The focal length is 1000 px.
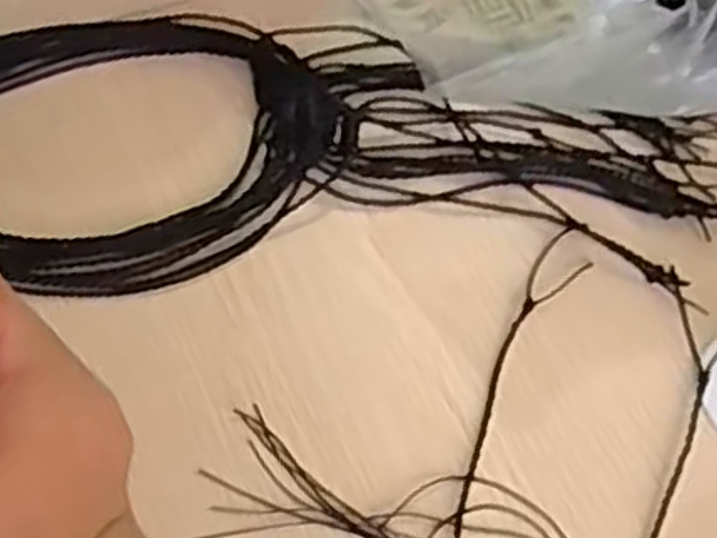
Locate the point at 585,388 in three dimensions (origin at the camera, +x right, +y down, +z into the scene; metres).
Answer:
(0.078, 0.043, 0.358)

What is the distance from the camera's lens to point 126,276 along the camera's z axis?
14.00 inches

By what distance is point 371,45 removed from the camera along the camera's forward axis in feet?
1.440

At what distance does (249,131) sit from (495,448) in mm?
157

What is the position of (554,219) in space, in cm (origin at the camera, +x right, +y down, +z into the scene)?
(7.3, -1.7, 40.0)

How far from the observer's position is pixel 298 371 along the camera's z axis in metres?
0.346

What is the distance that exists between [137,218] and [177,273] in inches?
1.09

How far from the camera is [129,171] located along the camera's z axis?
38.1 centimetres

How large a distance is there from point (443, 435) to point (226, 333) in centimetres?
8.3

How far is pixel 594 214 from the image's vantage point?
1.320 feet

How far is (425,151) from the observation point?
0.408m

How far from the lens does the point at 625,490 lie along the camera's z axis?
338mm

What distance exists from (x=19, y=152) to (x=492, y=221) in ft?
0.599

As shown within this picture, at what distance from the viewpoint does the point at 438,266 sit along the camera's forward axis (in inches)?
14.96

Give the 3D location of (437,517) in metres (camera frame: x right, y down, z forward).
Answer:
(0.025, 0.081, 0.322)

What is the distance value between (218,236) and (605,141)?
16.4cm

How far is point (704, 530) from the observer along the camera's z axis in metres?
0.332

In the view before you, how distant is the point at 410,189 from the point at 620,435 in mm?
121
